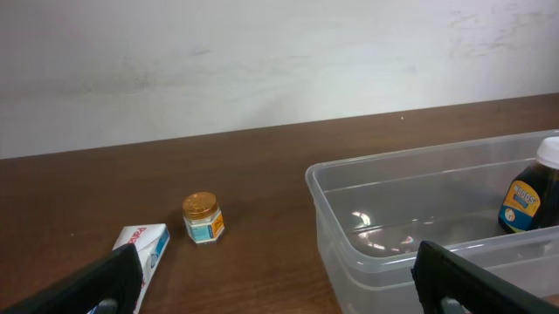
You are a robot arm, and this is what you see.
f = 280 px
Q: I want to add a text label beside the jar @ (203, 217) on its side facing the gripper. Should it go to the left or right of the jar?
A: Right.
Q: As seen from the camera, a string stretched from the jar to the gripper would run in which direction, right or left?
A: Right.
